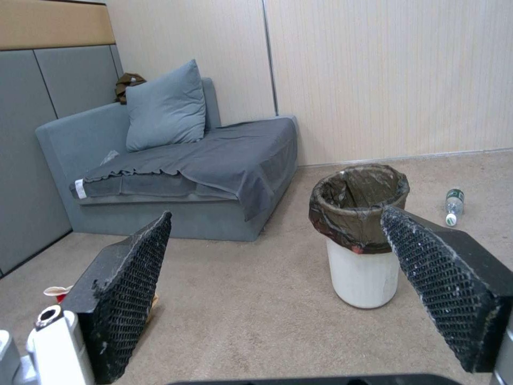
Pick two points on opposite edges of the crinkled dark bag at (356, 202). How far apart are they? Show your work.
Physical size ≈ 25.2 cm
Endpoints: (343, 246), (369, 164)
Size in pixels = √((369 - 343)² + (246 - 164)²) = 86 px
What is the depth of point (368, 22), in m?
1.341
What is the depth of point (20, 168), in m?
1.515
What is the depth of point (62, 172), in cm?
154.9
